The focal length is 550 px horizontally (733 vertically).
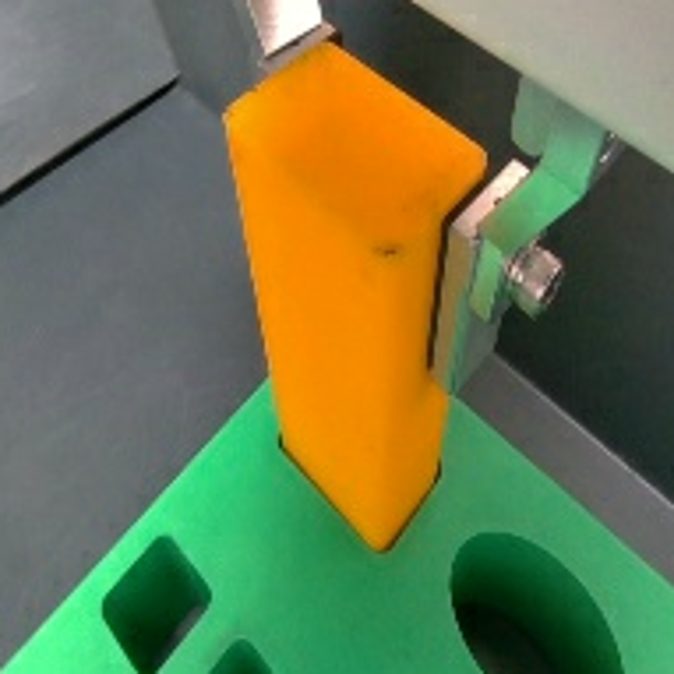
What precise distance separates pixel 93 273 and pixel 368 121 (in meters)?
0.241

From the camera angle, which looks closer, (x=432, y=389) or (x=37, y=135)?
(x=432, y=389)

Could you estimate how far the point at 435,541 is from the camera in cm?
18.5

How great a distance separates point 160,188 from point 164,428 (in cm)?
13.7

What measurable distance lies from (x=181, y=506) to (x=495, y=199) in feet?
0.465

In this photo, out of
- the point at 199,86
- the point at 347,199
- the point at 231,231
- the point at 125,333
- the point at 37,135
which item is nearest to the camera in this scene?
the point at 347,199

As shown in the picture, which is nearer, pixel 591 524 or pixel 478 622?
pixel 591 524

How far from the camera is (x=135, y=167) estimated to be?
0.363 m

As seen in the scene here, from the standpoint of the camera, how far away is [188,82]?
398 millimetres

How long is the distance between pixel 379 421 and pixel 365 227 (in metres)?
0.046

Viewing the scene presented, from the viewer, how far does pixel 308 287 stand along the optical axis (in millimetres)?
132

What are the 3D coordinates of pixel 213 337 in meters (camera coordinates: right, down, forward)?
(-0.064, 0.000, 0.289)

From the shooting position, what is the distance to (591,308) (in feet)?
0.775

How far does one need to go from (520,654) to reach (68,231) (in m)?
0.300

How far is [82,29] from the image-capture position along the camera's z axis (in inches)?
14.82

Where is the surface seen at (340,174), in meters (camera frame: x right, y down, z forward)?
(0.001, -0.025, 0.117)

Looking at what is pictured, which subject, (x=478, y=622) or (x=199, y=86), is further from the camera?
(x=199, y=86)

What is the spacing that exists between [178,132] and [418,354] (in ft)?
0.967

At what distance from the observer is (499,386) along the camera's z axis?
0.264 m

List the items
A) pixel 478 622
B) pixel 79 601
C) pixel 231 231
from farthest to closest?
1. pixel 231 231
2. pixel 478 622
3. pixel 79 601

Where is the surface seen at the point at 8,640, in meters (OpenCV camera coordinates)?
(-0.131, 0.091, 0.217)

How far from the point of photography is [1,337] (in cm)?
29.7

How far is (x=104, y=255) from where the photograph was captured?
323mm
